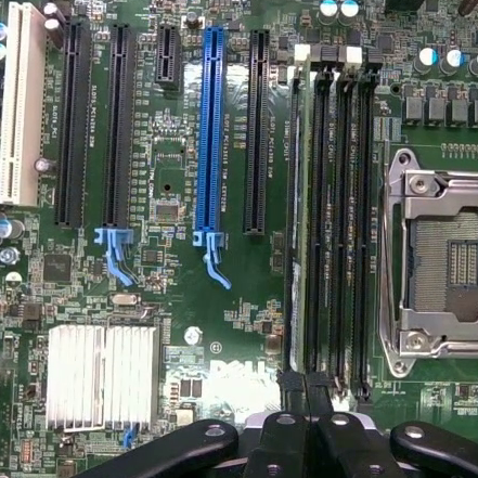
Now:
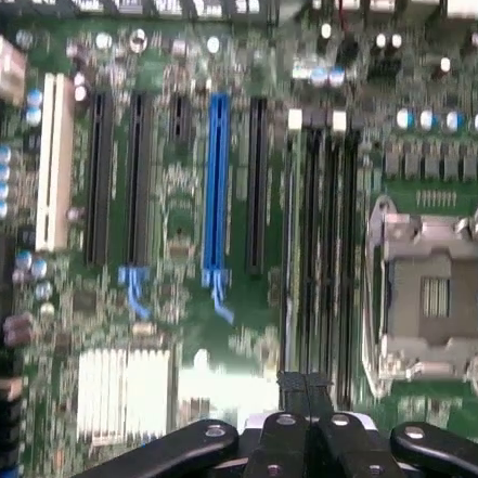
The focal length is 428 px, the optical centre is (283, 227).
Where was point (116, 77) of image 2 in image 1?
[95, 10]
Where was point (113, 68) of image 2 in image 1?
[91, 0]
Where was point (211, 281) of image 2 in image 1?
[204, 244]
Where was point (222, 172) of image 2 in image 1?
[217, 118]
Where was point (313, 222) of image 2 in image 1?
[323, 177]
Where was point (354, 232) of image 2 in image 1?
[371, 188]
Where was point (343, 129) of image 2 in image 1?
[358, 66]
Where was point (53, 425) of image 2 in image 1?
[20, 412]
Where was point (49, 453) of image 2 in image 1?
[15, 445]
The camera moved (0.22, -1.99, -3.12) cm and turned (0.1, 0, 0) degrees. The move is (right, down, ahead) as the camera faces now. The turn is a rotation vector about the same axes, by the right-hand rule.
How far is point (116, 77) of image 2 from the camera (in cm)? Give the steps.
Match in image 1: (95, 10)
Lens distortion: small
With the camera's turn undone = (95, 10) rotated by (-0.1, 0, 0) degrees = (95, 11)
Parallax in y = 11 - 77 = -66 px
Pixels from centre = 11 - 227 = -216 px
Depth = (focal length * move down - pixels from centre * move ahead) / parallax = (428 * (-1.99) - (-216) * (-3.12)) / (-66) = (-851.72 - 673.92) / (-66) = -1525.64 / (-66) = 23.1 cm
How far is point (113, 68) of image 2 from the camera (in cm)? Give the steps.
Match in image 1: (91, 0)
Lens distortion: small
With the camera's turn undone = (91, 0) rotated by (-0.1, 0, 0) degrees = (91, 1)
Parallax in y = 1 - 68 = -67 px
Pixels from centre = 1 - 227 = -226 px
Depth = (focal length * move down - pixels from centre * move ahead) / parallax = (428 * (-1.99) - (-226) * (-3.12)) / (-67) = (-851.72 - 705.12) / (-67) = -1556.84 / (-67) = 23.2 cm
